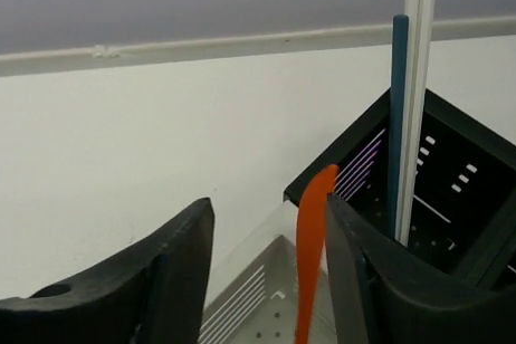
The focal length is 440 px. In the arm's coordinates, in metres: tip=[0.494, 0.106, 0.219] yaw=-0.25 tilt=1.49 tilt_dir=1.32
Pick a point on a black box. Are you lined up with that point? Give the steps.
Black box: pixel (460, 187)
Spot straight below the gripper: (279, 332)
Gap right in the picture ≈ 0.111 m
Gap up in the picture ≈ 0.065 m
Picture right, in the arm's axes = (cos(yaw), sin(yaw)) = (cos(-0.25), sin(-0.25)) = (0.969, -0.247)
Picture up, in the arm's axes = (-sin(yaw), cos(yaw)) = (0.247, 0.969)
Move = gap right × picture right + gap up × picture up = 0.111 × (0.969, -0.247) + 0.065 × (0.247, 0.969) = (0.124, 0.036) m
Goal = tip + move = (0.494, 0.106) + (0.124, 0.036) = (0.618, 0.142) m
Length of the move = √(0.124² + 0.036²) = 0.129 m
Lined up (within 0.02 m)? 0.129 ≥ 0.02, so no
